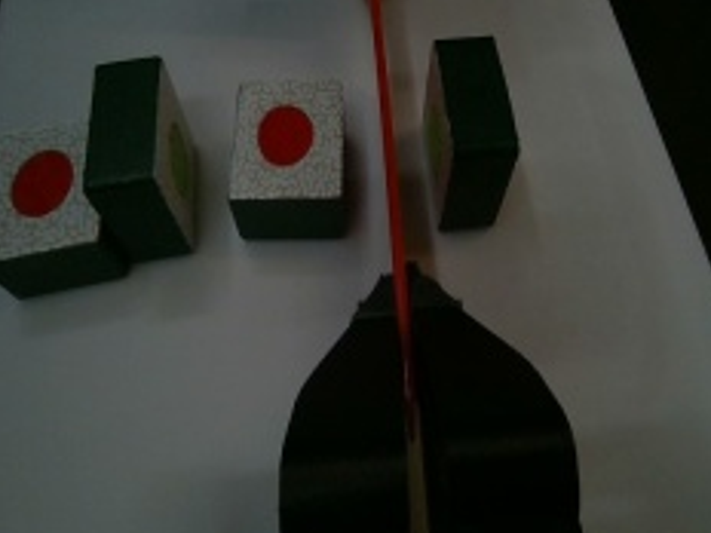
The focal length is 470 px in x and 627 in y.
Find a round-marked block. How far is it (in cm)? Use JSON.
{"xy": [286, 170], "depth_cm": 14.7}
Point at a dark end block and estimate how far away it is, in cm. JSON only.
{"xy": [470, 130], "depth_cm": 13.8}
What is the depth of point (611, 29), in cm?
20.0
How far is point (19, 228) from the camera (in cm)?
13.8
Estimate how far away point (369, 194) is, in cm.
17.0
